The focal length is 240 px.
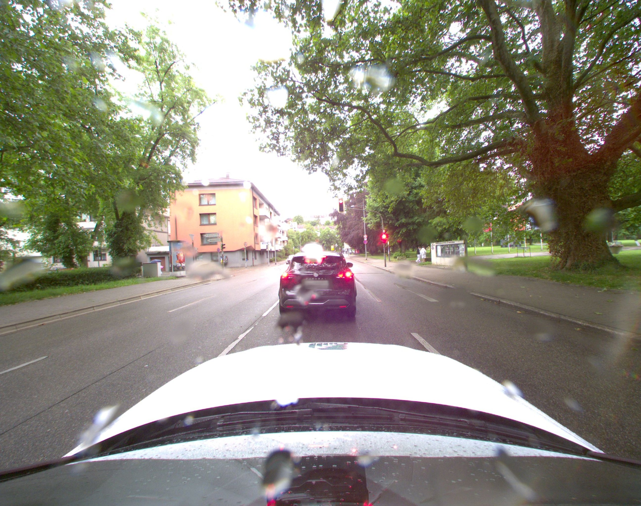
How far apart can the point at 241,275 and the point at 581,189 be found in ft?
69.2

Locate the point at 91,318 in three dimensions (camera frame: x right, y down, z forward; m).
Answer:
(-6.86, 1.94, 7.04)

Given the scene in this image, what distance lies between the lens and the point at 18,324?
6.21 meters

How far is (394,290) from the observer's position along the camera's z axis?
9.63 metres

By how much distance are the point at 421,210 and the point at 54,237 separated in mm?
40133

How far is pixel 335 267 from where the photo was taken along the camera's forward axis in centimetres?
530

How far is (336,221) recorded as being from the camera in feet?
216

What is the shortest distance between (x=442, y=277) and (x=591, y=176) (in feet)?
21.6

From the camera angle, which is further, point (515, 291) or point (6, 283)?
point (6, 283)

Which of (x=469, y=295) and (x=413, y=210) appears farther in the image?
(x=413, y=210)

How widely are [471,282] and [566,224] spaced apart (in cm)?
436

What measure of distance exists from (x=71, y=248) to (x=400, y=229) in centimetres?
3375

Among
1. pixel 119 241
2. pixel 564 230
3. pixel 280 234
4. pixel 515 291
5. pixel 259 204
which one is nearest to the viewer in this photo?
pixel 515 291

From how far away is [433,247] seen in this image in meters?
20.4

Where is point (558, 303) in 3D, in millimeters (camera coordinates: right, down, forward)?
(5791, 1257, 5943)

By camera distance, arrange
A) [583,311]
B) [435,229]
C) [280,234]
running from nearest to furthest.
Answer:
[583,311]
[435,229]
[280,234]

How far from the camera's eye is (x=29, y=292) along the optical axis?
10.2 metres

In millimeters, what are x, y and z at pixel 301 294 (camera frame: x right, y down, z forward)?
(-510, 919, 5215)

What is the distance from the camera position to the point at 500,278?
33.9ft

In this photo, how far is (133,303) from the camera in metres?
9.45

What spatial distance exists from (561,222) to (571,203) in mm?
792

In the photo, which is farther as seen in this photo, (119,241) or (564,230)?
(119,241)

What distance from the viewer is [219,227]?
33762 millimetres
